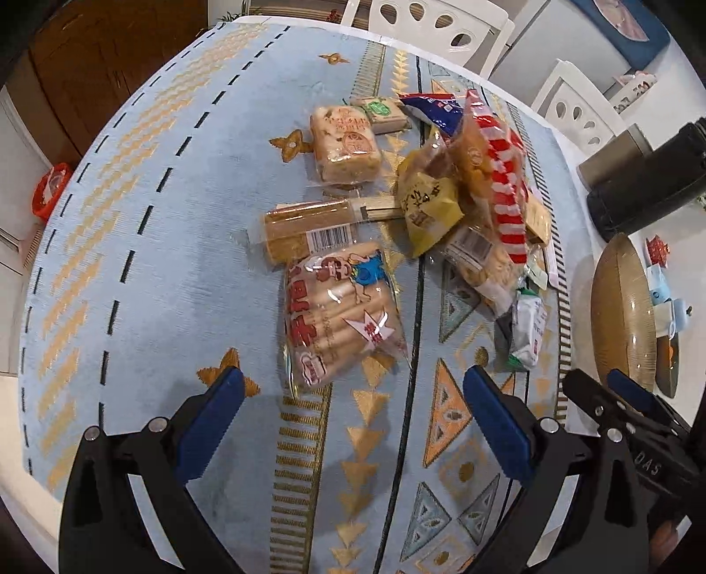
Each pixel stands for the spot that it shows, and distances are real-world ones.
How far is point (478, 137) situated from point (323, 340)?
0.145m

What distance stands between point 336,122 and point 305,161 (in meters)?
0.043

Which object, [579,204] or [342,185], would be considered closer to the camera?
[342,185]

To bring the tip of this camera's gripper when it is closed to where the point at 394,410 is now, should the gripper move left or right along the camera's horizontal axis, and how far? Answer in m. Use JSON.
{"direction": "right", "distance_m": 0.030}

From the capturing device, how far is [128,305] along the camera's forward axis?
14.8 centimetres

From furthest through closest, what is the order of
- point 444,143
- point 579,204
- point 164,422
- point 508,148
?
point 579,204
point 444,143
point 508,148
point 164,422

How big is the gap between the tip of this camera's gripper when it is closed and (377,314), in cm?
3.6

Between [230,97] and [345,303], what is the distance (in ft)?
0.848

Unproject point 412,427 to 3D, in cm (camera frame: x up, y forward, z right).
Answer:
(-9.8, 17.8, 4.3)

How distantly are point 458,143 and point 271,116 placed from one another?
179 millimetres

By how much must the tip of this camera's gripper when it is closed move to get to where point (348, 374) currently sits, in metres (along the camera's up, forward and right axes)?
(-0.020, 0.047, -0.003)

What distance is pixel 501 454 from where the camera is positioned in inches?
2.72

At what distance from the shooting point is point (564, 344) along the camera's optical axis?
24.0 cm

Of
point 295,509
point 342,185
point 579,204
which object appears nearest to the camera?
point 295,509

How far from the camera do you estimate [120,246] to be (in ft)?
0.507

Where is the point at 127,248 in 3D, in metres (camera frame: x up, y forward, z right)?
(0.034, 0.156, -0.176)

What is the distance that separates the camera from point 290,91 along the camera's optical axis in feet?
0.769

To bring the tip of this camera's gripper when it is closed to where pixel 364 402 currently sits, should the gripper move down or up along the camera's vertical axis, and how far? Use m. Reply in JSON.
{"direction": "down", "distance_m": 0.040}

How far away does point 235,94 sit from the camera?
218 mm

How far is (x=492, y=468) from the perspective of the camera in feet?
0.600

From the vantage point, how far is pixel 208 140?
19.6 centimetres

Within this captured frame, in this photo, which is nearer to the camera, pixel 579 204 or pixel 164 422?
pixel 164 422

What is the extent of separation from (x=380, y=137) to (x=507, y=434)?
0.267m

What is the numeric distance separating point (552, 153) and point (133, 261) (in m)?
0.617

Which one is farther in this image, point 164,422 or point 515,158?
point 515,158

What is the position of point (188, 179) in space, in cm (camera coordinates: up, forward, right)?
(9.3, 18.2, -13.6)

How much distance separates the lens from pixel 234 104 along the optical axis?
21.3 centimetres
